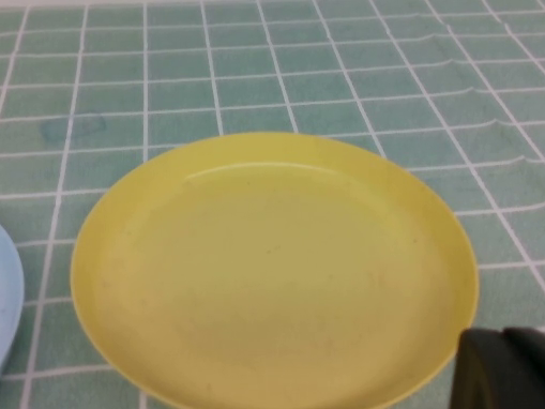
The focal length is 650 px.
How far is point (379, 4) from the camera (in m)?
0.528
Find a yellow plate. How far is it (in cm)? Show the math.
Pixel: (270, 272)
Opposite edges: (71, 282), (478, 282)
Size in the image = 478 − 71 = 407 px
Physical size ≈ 18.6 cm
Depth = focal length × physical size / size in the image = 650 × 18.6 / 407 = 29.7 cm
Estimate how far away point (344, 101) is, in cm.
43.0
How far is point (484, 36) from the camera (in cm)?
49.5
